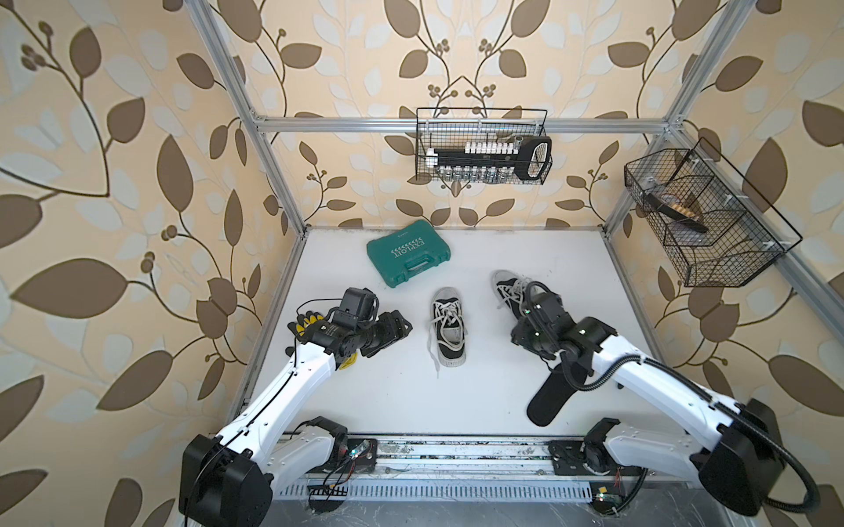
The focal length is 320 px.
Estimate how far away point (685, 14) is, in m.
0.747
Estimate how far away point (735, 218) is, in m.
0.701
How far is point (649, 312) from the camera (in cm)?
104.7
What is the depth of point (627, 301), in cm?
103.1
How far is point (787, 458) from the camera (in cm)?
37.3
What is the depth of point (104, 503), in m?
0.548
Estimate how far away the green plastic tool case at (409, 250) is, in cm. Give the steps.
Edges: (378, 265), (440, 234)
Real size ≈ 24.6 cm
Size in the image = √((440 - 378)² + (265 - 234)²) = 69 px
Depth = focal length × real size / size in the image = 320 × 24.6 / 69 = 114.1 cm
